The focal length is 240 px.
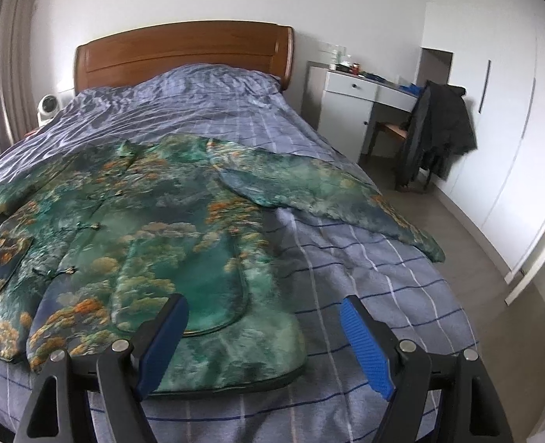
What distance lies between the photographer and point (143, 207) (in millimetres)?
332

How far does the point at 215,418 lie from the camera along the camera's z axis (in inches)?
5.88

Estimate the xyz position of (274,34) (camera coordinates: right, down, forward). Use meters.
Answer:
(0.032, -1.450, 1.450)

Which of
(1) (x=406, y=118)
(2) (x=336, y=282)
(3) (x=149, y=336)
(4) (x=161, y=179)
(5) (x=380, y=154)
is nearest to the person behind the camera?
(3) (x=149, y=336)

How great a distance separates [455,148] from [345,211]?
173.0 centimetres

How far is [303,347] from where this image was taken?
0.571 ft

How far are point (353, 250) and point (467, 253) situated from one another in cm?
151.9

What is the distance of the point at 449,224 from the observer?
4.818 ft

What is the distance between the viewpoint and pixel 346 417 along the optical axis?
150 millimetres

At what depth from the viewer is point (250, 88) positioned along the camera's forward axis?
126.6cm

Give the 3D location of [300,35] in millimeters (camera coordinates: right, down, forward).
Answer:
(251, -1553, 1553)

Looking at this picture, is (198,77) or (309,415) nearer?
(309,415)

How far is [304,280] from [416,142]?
1.638m

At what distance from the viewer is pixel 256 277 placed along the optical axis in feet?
0.767

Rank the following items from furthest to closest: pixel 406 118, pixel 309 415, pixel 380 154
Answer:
pixel 380 154, pixel 406 118, pixel 309 415

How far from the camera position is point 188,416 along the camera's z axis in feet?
0.479

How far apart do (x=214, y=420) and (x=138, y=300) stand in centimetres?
13.1

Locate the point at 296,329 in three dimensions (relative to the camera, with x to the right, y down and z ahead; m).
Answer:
(0.020, 0.090, 0.187)

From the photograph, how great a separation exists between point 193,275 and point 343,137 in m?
1.744

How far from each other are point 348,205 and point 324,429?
0.309m

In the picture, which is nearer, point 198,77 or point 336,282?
point 336,282

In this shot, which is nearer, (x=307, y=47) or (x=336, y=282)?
(x=336, y=282)

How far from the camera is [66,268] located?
20.5cm
